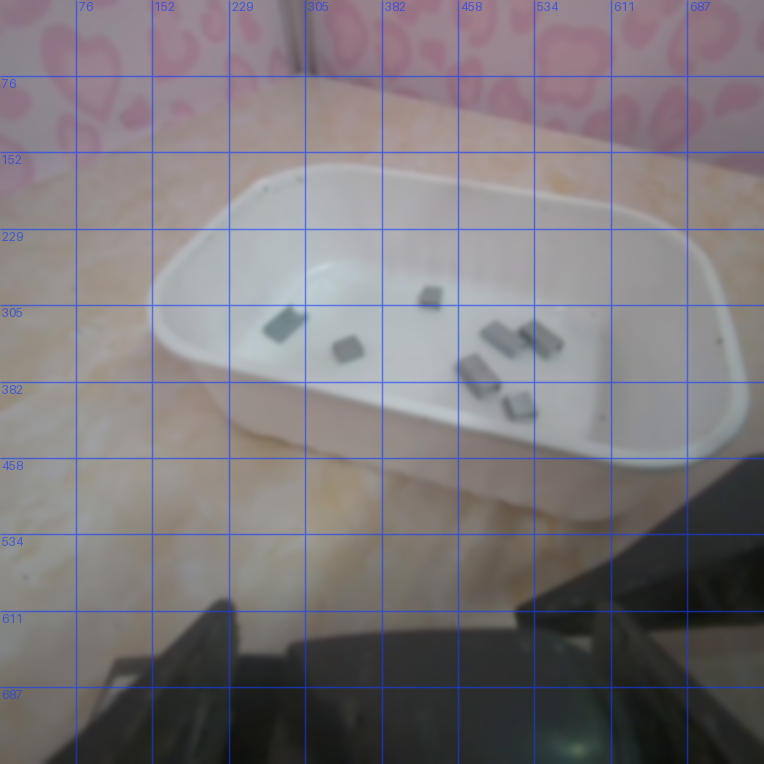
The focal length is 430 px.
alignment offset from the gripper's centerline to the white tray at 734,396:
117 mm to the right, 15 mm up
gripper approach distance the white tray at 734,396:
71 mm
